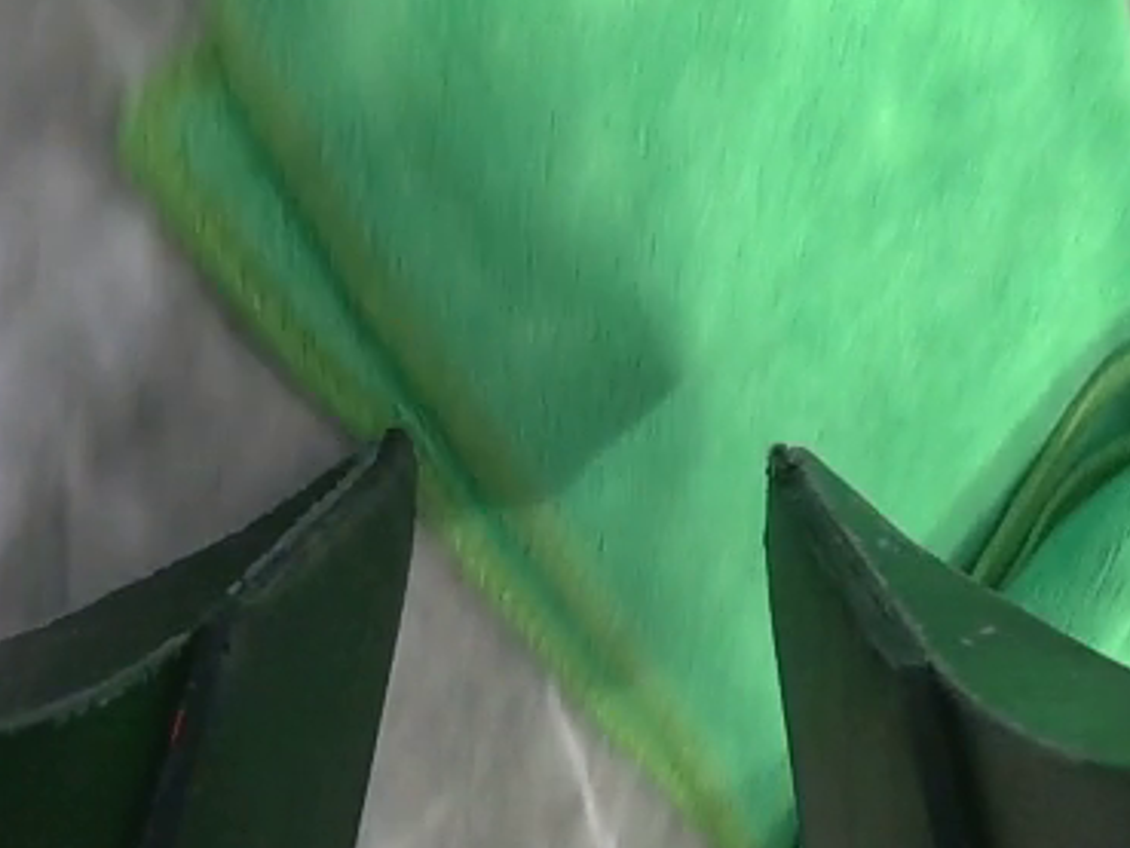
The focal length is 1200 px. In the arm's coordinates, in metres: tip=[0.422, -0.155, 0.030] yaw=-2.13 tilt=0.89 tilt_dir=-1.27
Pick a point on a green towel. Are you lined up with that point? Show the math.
Green towel: at (650, 117)
Spot straight below the gripper: (511, 433)
Error right in the image ≈ 0.024 m
Error up in the image ≈ 0.041 m
Image right, in the arm's axes = (cos(yaw), sin(yaw)) = (cos(-2.13), sin(-2.13)) = (-0.531, -0.848)
Image up, in the arm's axes = (-sin(yaw), cos(yaw)) = (0.848, -0.531)
Move = error right × image right + error up × image up = 0.024 × (-0.531, -0.848) + 0.041 × (0.848, -0.531) = (0.022, -0.042) m
New position = tip + move = (0.422, -0.155) + (0.022, -0.042) = (0.444, -0.197) m
Length of the move = √(0.022² + (-0.042)²) = 0.047 m
Lined up (within 0.02 m)? 0.047 ≥ 0.02, so no
